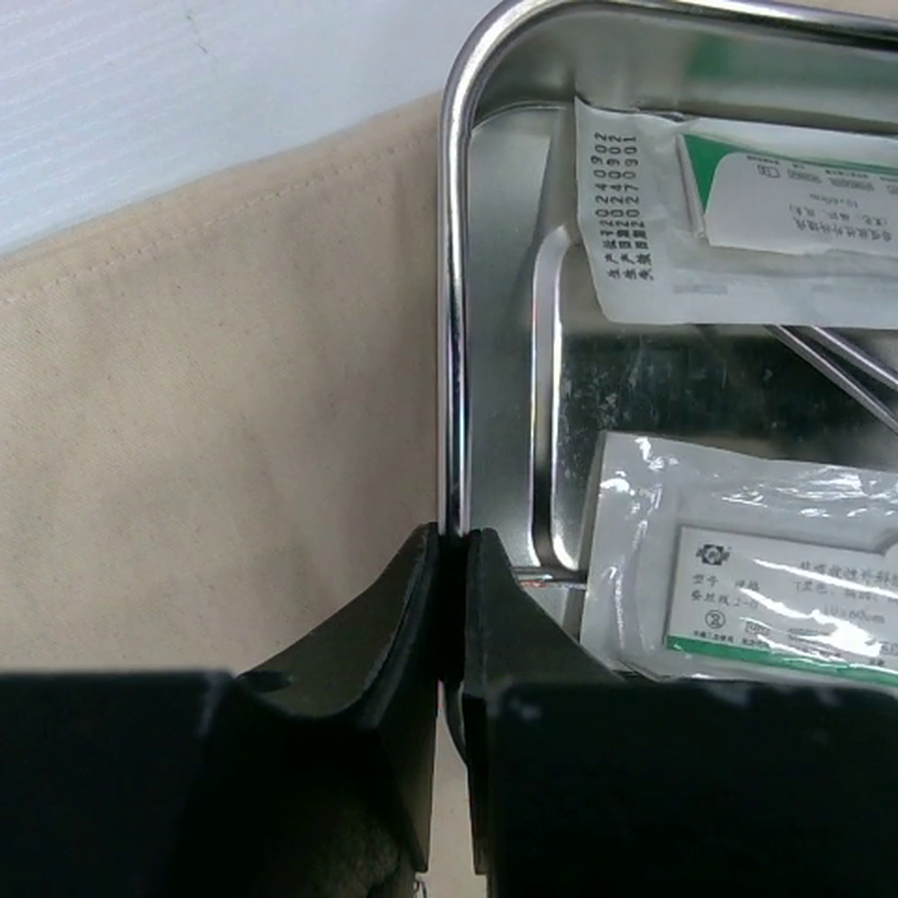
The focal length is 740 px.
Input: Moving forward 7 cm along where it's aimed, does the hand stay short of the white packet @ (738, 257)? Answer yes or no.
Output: no
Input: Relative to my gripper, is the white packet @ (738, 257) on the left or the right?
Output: right
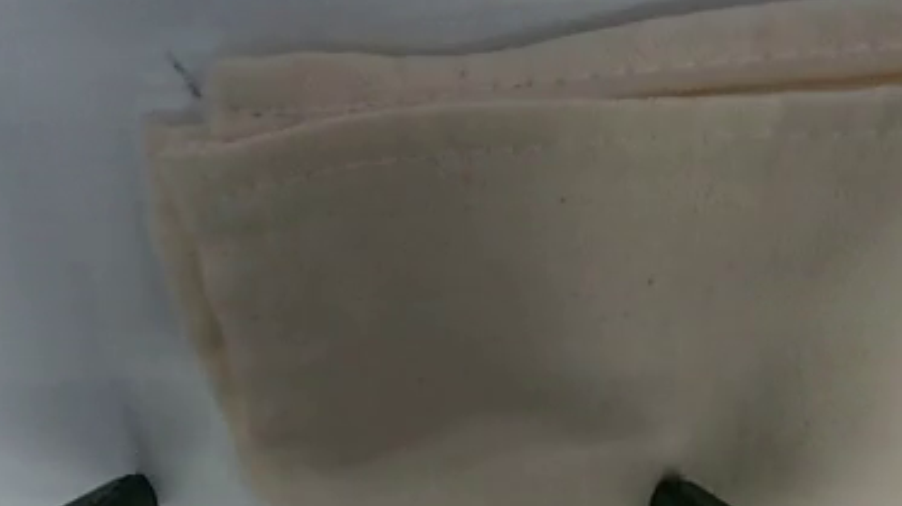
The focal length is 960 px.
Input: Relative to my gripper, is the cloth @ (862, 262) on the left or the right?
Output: right
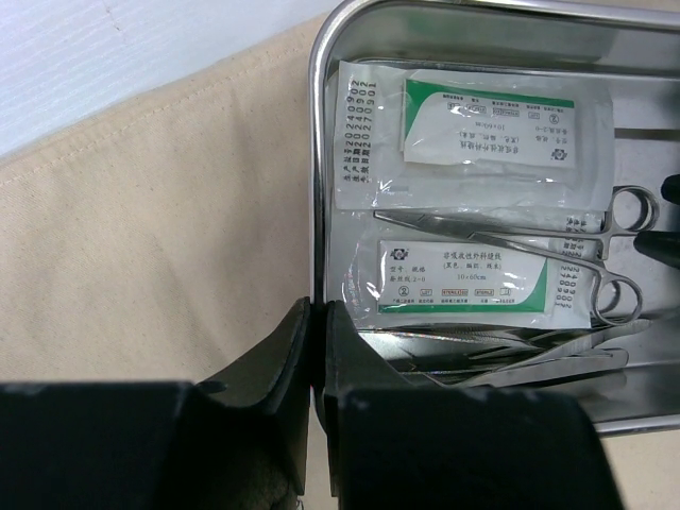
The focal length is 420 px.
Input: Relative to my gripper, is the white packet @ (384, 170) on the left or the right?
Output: right
